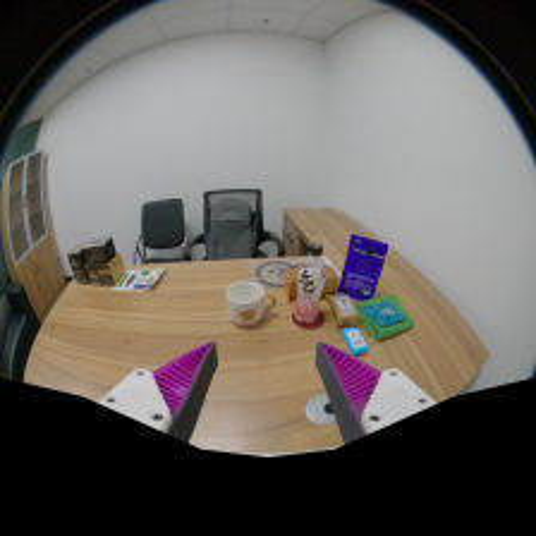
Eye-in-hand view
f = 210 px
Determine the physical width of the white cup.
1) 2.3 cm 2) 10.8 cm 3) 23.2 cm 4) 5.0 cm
2
